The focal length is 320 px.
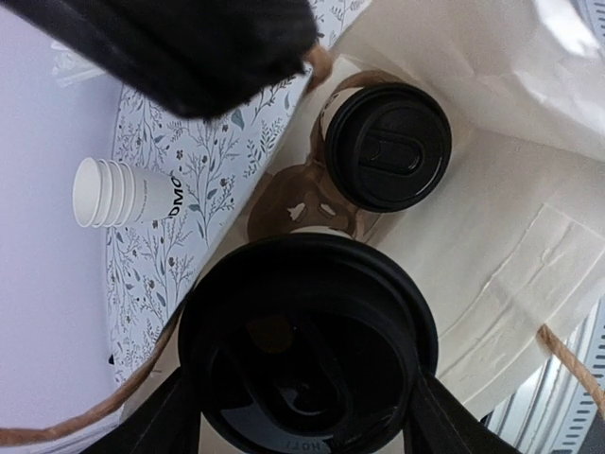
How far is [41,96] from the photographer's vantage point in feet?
1.475

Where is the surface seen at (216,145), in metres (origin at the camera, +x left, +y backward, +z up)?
(0.120, -0.442, 0.111)

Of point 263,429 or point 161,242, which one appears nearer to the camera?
point 263,429

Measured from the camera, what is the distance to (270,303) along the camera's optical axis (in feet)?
0.252

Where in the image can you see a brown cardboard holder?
(298, 203)

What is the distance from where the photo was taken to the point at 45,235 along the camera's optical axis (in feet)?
1.631

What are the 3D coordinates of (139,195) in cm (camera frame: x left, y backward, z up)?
(20.5, -37.7, 3.5)

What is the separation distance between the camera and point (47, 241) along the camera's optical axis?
50.2 centimetres

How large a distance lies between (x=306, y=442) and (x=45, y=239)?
0.647m

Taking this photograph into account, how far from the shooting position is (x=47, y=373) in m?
0.486

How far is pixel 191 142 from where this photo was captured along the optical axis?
1.533ft

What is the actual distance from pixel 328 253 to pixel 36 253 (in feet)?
2.141

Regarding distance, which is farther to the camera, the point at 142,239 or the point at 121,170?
the point at 142,239

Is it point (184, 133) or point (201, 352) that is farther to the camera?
point (184, 133)

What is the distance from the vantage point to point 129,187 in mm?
362

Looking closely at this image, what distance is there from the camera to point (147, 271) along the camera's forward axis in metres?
0.523

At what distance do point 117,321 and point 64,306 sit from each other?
12.2 centimetres

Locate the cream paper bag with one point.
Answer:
[529, 246]

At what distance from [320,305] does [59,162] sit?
0.661 m
